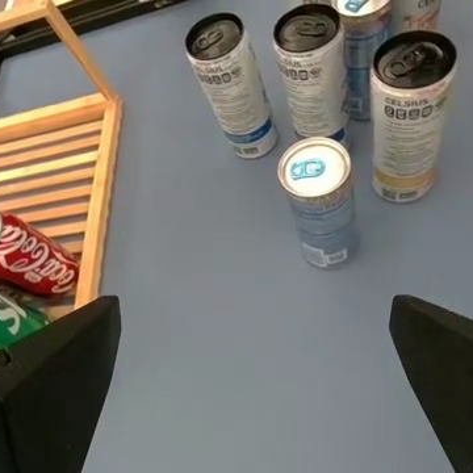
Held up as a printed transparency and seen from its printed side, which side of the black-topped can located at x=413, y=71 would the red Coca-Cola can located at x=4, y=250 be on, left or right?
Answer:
Left.
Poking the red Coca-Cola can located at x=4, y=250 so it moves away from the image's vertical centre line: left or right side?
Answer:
Right.
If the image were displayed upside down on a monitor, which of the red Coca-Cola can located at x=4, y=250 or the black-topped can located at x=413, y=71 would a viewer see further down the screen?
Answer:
The black-topped can.
